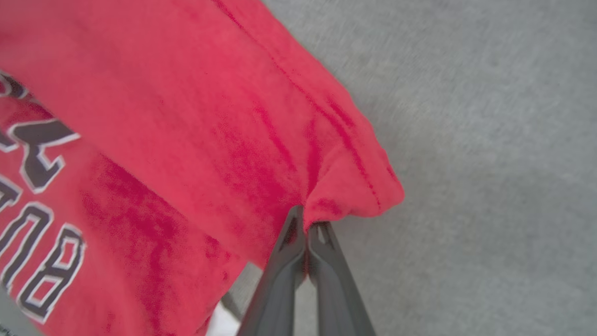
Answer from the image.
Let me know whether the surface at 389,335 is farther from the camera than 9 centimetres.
Yes
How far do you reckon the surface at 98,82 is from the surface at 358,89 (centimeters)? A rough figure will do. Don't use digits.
Sixteen centimetres
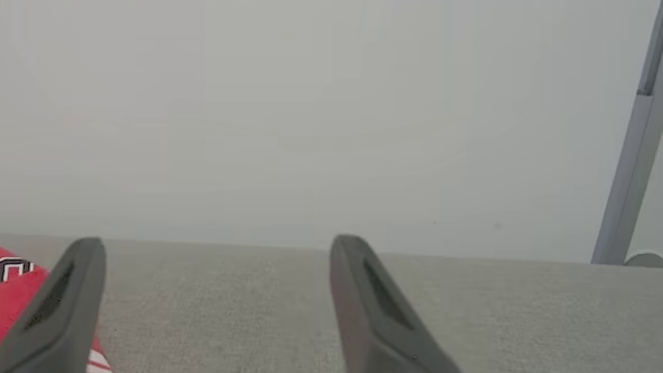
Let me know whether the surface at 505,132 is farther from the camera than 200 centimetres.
No
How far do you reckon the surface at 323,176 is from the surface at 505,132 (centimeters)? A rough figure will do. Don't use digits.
Nineteen centimetres
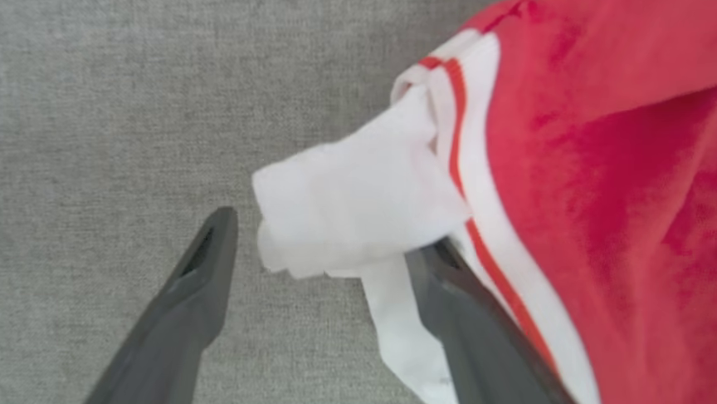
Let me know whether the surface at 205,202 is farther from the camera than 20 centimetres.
No
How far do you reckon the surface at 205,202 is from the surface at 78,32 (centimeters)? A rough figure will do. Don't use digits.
Six centimetres
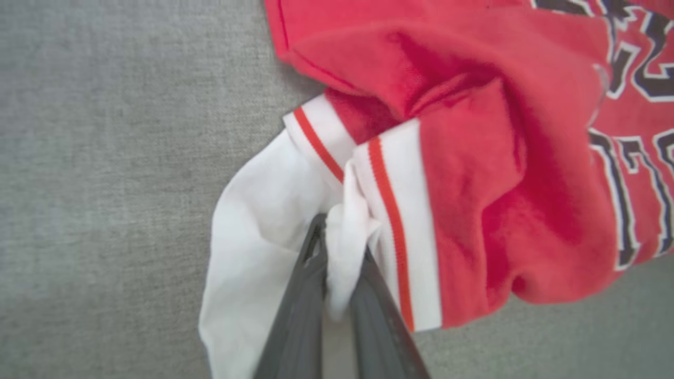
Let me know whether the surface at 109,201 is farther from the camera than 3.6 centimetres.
Yes
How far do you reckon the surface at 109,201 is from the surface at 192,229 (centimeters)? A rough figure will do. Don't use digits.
Three centimetres
